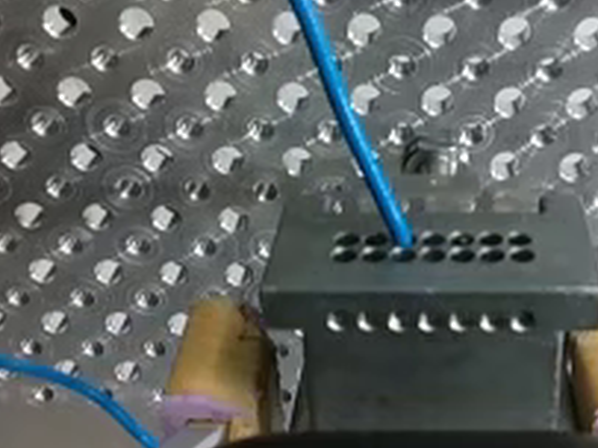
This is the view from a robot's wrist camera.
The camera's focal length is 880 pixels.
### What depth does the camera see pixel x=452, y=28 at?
Looks like 23.1 centimeters.

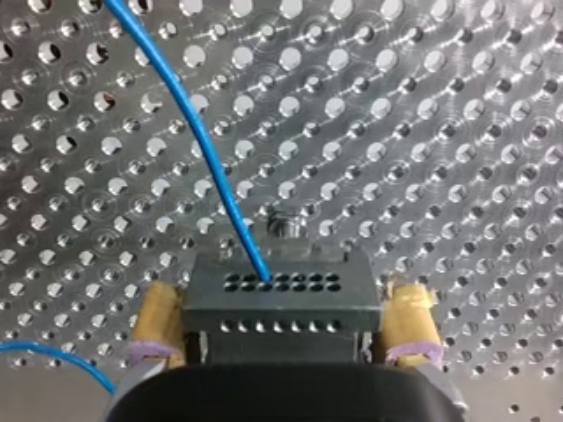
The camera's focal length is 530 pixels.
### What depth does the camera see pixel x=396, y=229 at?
Looks like 26.0 centimeters.

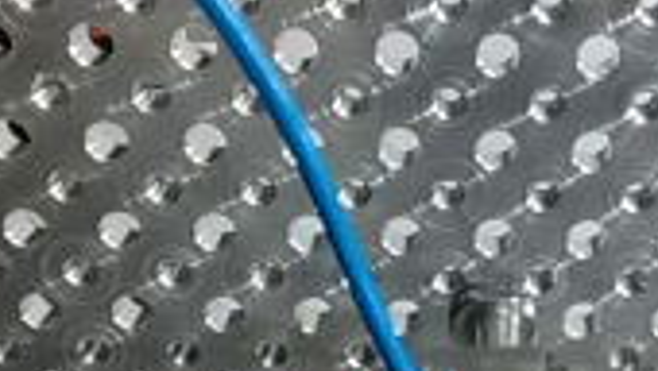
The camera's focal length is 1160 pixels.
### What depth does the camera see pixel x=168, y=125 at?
Looks like 24.8 centimeters.

